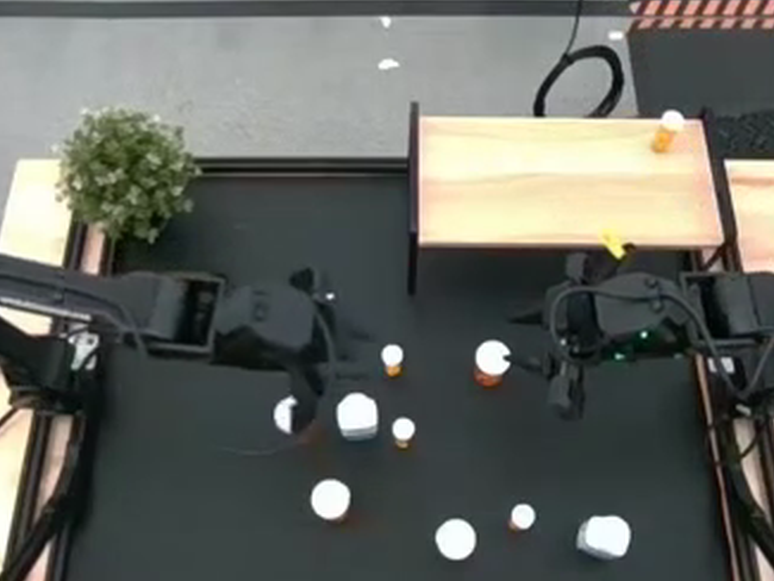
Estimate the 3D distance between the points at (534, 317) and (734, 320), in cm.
22.7
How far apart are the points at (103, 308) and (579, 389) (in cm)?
47.7
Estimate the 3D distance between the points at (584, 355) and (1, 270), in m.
0.575
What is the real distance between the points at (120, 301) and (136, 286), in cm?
2.0
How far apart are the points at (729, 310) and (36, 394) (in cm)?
77.6
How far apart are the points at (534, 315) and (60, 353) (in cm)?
56.6
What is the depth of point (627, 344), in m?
0.774
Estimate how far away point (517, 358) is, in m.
0.853
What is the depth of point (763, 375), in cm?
89.3
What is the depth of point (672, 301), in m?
0.684
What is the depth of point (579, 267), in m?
0.838
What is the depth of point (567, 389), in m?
0.779
